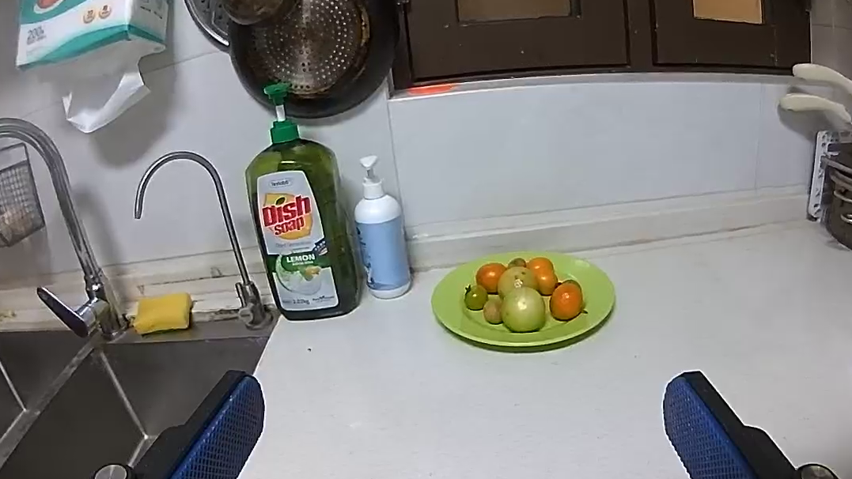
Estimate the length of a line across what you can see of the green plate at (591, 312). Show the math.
Real span ≈ 21.9 cm
Edges: (430, 303), (615, 301)
Span in the image = sqrt((615 - 430)^2 + (303 - 301)^2) = 185 px
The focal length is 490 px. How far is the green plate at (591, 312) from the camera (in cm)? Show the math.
Distance = focal length * real span / span in the image = 490 * 21.9 / 185 = 58.0 cm
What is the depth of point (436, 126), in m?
0.646
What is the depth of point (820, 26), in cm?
64.9
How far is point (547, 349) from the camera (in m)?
0.500
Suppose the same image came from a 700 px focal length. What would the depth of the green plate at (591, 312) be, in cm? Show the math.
Distance = focal length * real span / span in the image = 700 * 21.9 / 185 = 82.9 cm
